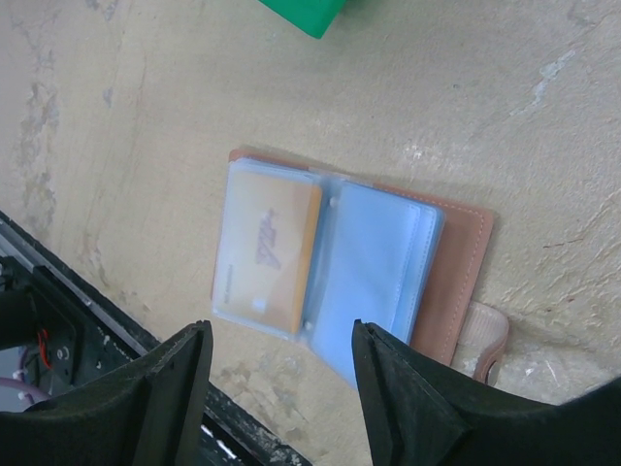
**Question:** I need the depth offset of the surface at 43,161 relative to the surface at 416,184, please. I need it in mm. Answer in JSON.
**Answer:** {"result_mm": 236}

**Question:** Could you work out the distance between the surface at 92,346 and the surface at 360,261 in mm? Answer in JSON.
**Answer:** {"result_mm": 317}

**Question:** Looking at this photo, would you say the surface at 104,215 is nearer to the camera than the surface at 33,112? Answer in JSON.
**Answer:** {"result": true}

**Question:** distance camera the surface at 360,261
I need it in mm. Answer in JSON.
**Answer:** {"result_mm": 208}

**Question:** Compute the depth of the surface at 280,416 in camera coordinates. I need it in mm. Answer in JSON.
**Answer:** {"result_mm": 266}

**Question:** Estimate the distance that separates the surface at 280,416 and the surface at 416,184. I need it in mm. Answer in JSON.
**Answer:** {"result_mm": 168}

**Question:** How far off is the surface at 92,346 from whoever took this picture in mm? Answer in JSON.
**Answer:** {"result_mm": 395}

